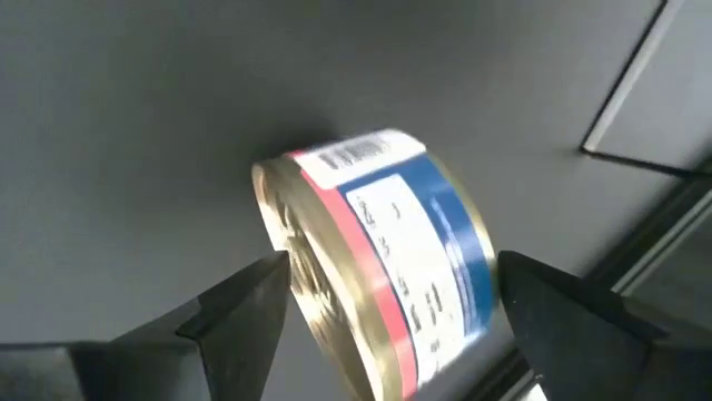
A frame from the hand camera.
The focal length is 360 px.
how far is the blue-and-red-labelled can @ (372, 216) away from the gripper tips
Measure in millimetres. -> 31mm
